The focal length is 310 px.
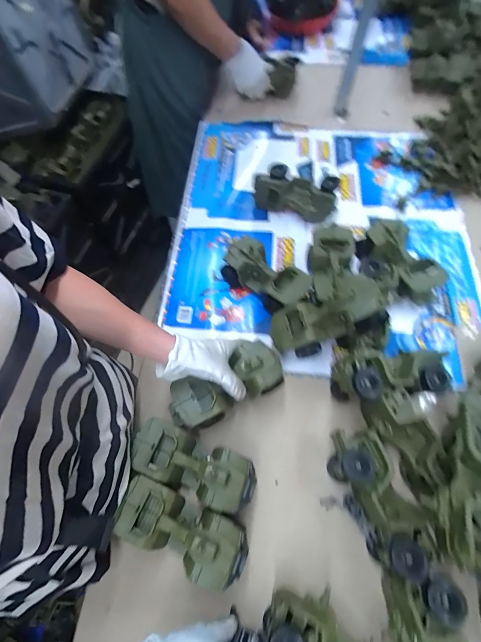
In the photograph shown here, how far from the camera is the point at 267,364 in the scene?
0.474 m

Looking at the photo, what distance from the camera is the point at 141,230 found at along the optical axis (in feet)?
3.992

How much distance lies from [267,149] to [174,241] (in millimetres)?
359

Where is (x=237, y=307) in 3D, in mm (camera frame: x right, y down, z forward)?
(-12, -21, 630)

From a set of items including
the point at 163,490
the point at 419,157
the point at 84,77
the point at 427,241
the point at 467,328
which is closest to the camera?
the point at 163,490

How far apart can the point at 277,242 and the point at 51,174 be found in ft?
2.219

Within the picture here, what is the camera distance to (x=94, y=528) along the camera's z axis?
0.278 metres

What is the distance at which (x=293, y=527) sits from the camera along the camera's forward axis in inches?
17.67

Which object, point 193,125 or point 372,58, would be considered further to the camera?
point 372,58

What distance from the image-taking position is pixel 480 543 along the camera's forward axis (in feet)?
1.105

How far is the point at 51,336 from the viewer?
230 mm

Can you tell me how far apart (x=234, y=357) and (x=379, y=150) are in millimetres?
702

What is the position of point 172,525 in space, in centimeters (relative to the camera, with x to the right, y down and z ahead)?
(-9.4, 27.7, 39.1)

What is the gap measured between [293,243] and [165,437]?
48.4cm

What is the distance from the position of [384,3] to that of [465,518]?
1.500 metres

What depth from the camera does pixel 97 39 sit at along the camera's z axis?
1454 mm

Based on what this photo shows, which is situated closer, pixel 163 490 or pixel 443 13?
pixel 163 490

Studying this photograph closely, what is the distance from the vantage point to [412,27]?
3.619 feet

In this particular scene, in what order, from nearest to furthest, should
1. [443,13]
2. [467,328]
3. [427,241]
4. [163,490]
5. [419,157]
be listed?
[163,490], [467,328], [427,241], [419,157], [443,13]

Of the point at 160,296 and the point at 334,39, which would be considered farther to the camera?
the point at 334,39

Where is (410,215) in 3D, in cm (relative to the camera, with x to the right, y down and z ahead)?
(38.0, -23.3, 76.8)

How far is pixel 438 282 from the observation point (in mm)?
592

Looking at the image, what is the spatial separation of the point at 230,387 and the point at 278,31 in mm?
1232
